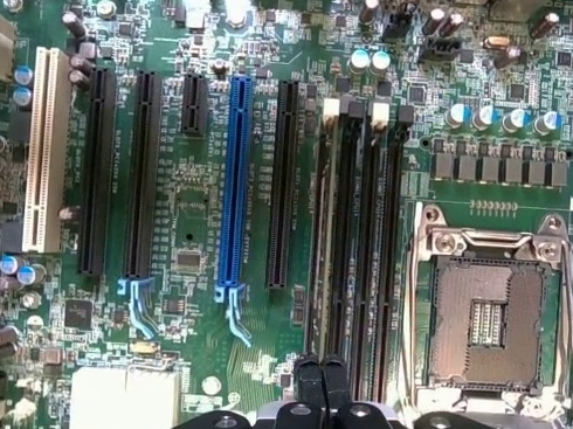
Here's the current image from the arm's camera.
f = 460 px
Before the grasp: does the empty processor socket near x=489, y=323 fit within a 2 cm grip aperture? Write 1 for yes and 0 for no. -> 0
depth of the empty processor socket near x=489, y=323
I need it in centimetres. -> 20.5 cm.
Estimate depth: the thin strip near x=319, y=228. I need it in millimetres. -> 204 mm.
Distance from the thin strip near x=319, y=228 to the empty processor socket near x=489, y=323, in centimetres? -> 8.7 cm.
